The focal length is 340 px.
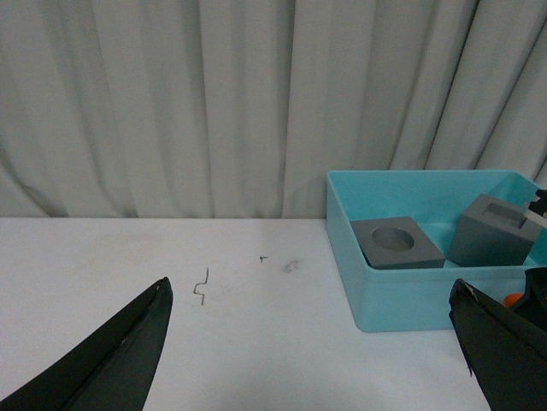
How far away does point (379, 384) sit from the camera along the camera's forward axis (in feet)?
1.128

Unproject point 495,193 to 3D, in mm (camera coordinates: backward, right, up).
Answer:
(-566, 371, 29)

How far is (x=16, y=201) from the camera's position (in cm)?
57.2

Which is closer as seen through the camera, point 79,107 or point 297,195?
point 79,107

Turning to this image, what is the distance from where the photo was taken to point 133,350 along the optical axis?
0.078 metres

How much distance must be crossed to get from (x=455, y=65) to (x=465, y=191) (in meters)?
0.206

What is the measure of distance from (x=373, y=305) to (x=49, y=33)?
50.1 centimetres

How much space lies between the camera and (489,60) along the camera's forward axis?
1.466ft

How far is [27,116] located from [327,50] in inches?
16.74

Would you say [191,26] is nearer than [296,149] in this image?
Yes

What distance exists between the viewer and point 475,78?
0.461 m

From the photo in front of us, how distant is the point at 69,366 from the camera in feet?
0.217

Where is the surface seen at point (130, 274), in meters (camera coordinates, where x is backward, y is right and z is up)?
(-0.477, -0.201, -0.090)

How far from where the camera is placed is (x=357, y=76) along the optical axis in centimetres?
45.5

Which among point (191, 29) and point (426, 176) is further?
point (426, 176)

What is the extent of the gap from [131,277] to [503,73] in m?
0.581

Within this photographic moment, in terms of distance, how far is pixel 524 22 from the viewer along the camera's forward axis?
420mm

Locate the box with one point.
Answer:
(410, 300)
